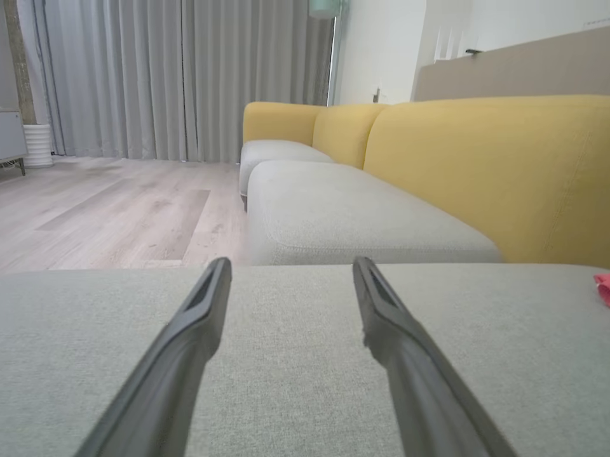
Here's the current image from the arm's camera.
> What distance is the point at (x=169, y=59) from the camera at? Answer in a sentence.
The depth is 3.1 meters.
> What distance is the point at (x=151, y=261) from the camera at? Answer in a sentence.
The depth is 1.2 meters.
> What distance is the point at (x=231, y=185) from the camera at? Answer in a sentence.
The depth is 2.5 meters.
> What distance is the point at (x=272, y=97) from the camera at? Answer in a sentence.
The depth is 3.4 meters.
